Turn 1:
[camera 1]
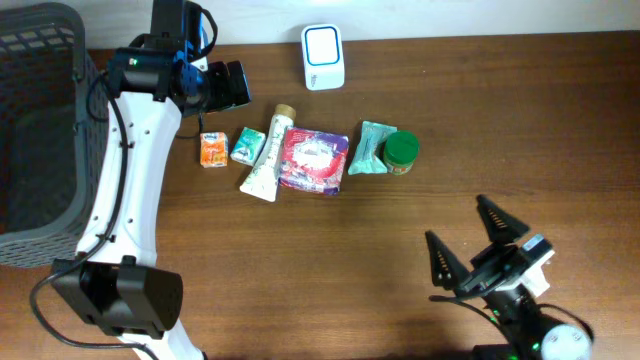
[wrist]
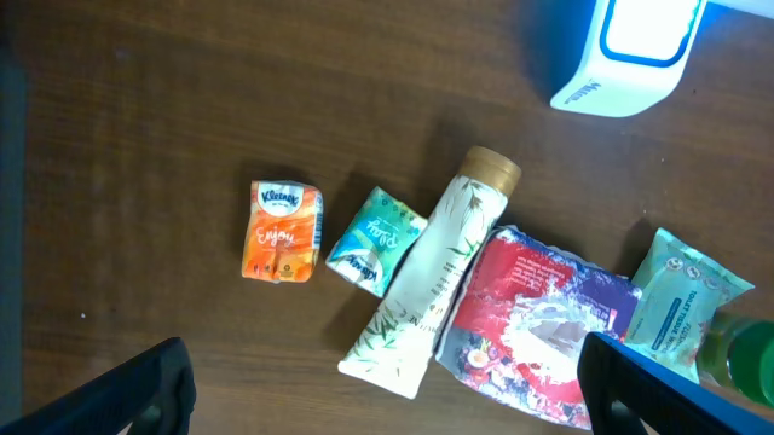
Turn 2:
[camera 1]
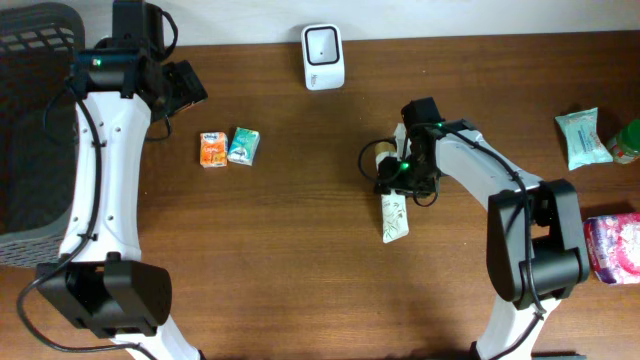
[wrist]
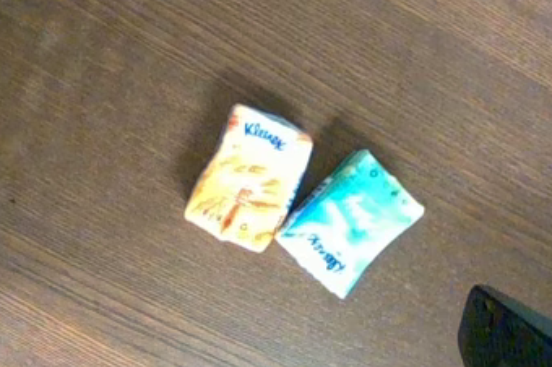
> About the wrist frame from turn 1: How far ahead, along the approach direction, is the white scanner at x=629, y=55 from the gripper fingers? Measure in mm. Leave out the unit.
261
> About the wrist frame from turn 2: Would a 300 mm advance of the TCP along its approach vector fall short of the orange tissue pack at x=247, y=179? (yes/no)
no
